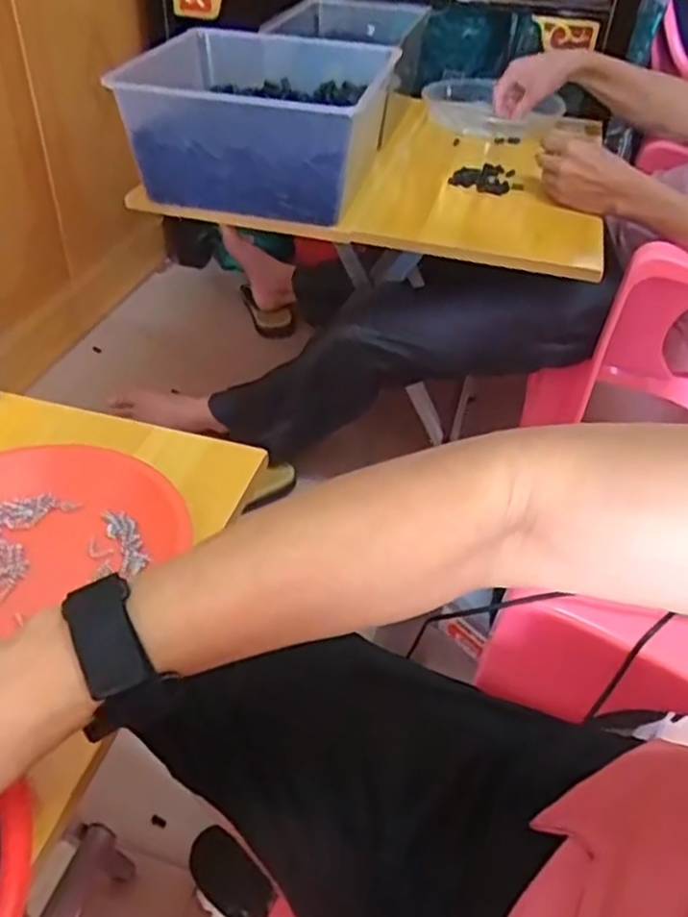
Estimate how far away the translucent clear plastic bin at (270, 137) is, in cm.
93.6
